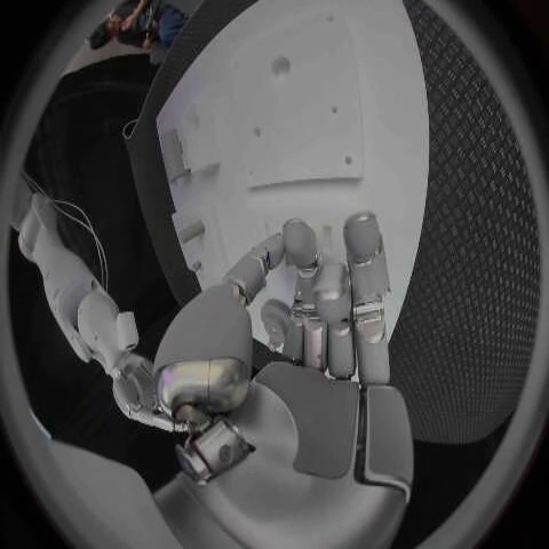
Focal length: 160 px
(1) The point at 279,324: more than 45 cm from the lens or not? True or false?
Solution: false
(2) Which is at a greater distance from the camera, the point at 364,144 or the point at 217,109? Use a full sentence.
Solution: Ranking the point at 364,144 and the point at 217,109 by depth, the farther comes out as the point at 217,109.
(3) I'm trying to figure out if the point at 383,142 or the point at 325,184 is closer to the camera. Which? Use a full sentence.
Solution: Of the point at 383,142 and the point at 325,184, the one in front from the camera's view is the point at 383,142.
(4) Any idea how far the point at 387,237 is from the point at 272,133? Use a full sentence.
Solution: The segment joining the point at 387,237 and the point at 272,133 has a length of 11.4 cm.
